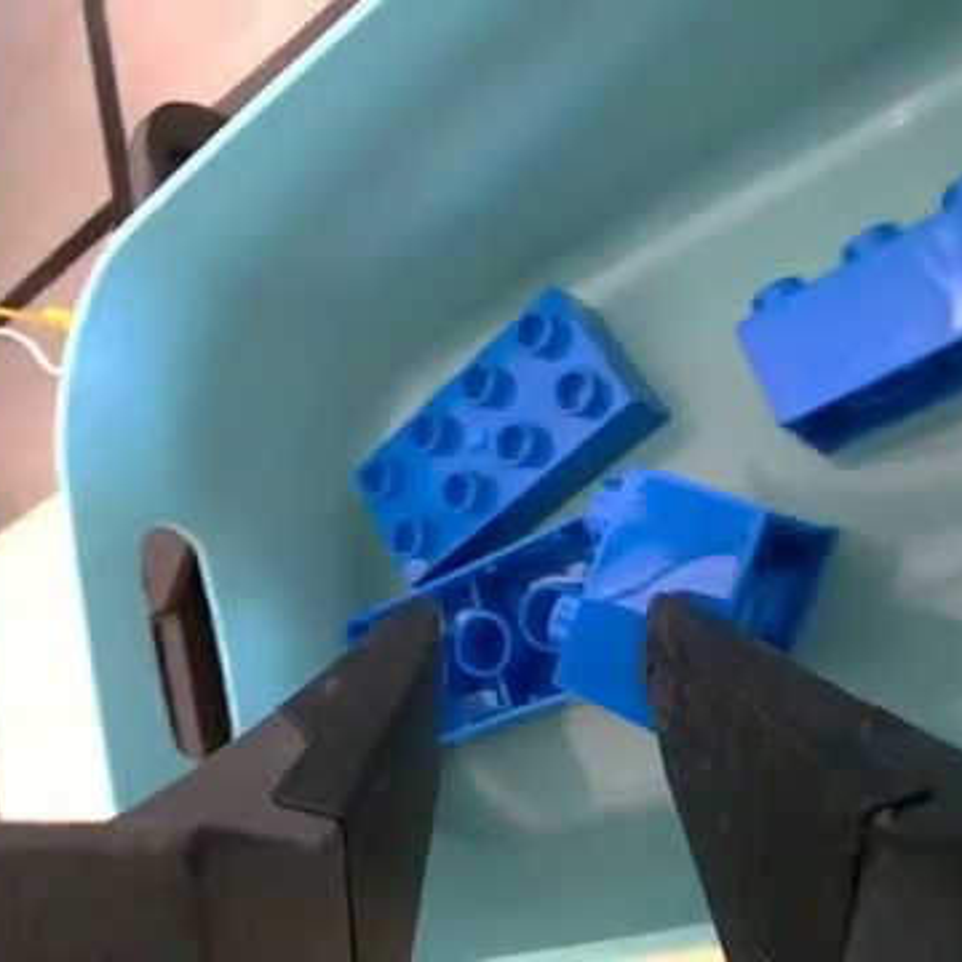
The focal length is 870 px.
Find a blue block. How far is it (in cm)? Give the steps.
Location: (543, 410)
Opposite edges: (386, 536), (615, 348)
Apparent span = √((615 − 386)² + (536 − 348)²) = 296 px
Actual span ≈ 6.2 cm
Distance from the camera = focal length × actual span ÷ apparent span = 870 × 6.2 ÷ 296 = 18.2 cm
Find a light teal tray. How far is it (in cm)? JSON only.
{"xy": [645, 150], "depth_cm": 16.2}
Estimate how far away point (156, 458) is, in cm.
16.4
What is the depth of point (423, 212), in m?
0.16
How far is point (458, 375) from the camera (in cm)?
18.2
